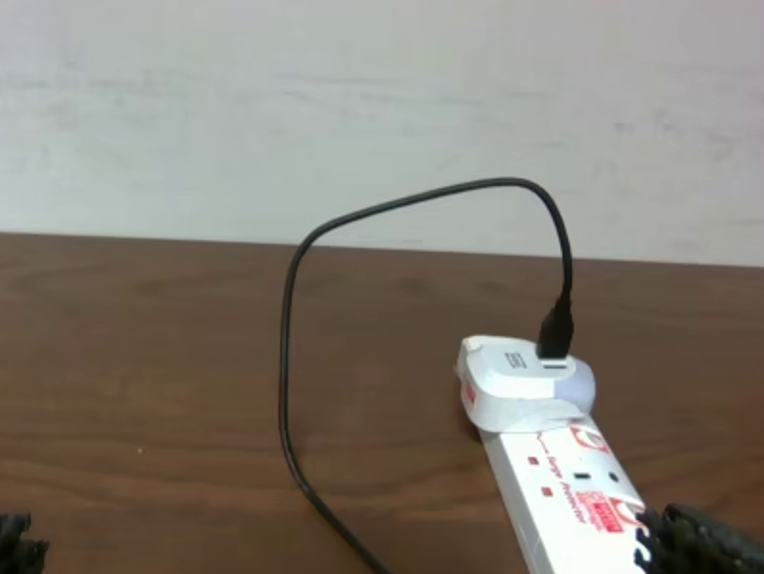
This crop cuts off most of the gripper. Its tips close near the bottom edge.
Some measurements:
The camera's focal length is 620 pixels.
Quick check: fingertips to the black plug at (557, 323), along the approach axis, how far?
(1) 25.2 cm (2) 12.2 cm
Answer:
1
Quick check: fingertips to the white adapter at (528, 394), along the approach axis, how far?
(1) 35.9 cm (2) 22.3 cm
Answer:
2
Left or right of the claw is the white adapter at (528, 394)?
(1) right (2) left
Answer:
1
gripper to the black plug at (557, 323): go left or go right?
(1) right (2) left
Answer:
1
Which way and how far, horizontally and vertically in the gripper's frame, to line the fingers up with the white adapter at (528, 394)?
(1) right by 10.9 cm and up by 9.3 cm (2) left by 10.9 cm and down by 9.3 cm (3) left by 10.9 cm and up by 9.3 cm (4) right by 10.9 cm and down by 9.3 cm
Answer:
4
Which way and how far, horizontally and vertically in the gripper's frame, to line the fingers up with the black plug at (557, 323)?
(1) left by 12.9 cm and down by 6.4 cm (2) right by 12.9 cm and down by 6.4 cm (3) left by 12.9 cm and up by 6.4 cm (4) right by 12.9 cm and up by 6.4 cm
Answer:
2
